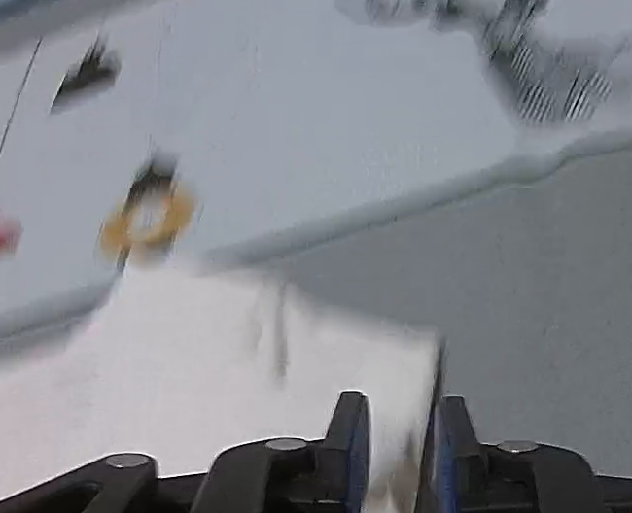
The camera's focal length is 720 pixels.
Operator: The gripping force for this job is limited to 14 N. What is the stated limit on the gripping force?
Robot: The gripping force is limited to 14 N.
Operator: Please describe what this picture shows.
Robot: A black two-fingered gripper is positioned at a piece of white, cloth-like material, with a blurred pale surface bearing a yellow ring-shaped mark and dark patterns beyond it.
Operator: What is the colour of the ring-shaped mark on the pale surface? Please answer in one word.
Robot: Yellow
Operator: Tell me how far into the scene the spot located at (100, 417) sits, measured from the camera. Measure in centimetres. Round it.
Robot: 32 cm
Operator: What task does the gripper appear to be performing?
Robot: Handling white cloth-like material
